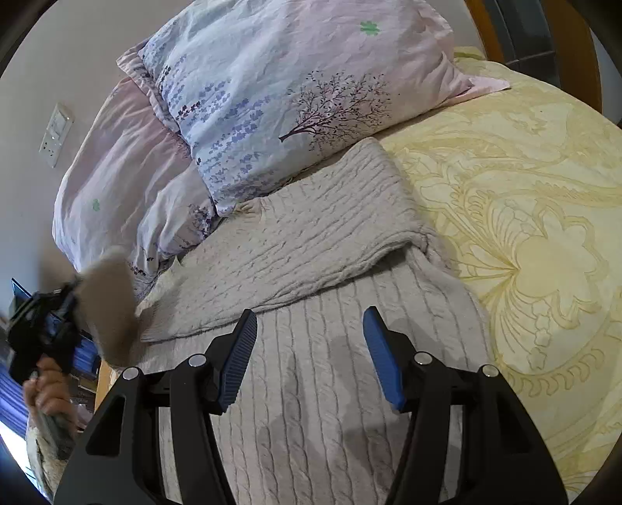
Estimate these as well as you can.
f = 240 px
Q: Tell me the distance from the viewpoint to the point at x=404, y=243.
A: 13.8 centimetres
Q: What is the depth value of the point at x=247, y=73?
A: 20.9 centimetres
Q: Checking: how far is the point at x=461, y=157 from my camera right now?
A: 17.2 centimetres
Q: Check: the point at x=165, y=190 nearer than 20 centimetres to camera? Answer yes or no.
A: no
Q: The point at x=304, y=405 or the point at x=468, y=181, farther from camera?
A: the point at x=468, y=181
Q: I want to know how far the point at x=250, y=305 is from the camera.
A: 19.5 centimetres
